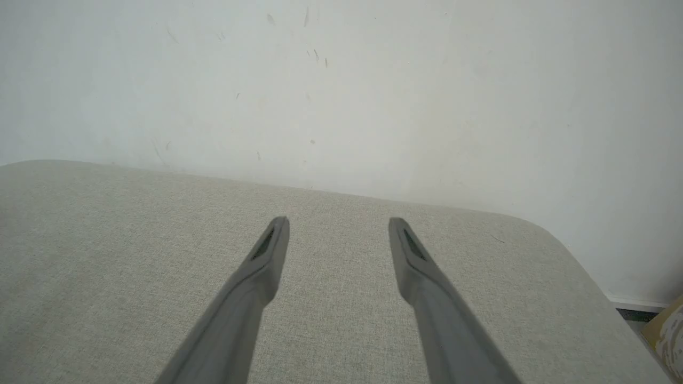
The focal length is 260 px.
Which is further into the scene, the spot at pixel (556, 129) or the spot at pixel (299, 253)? the spot at pixel (556, 129)
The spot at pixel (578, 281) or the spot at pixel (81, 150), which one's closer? the spot at pixel (578, 281)
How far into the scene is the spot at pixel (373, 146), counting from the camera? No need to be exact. ~54 centimeters
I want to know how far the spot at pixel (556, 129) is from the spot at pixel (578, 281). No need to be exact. ~27 centimeters
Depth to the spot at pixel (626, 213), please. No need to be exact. ~52 centimeters
